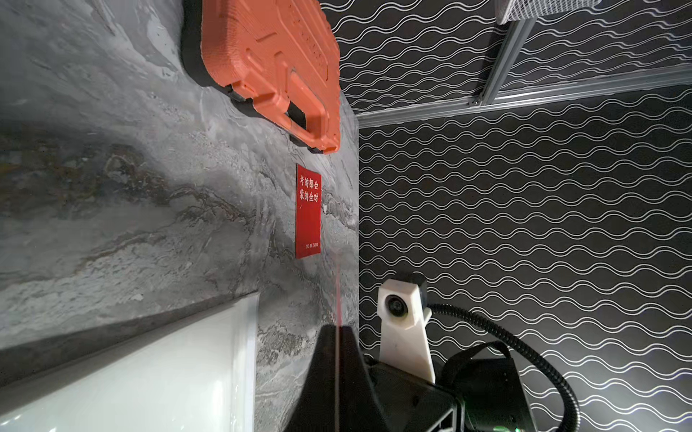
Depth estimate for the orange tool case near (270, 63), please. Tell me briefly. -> About 8.9 inches from the camera.
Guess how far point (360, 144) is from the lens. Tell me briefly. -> Close to 34.4 inches.
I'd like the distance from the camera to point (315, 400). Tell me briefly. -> 2.4 inches, roughly.
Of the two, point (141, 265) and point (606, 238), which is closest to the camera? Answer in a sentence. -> I'd say point (141, 265).
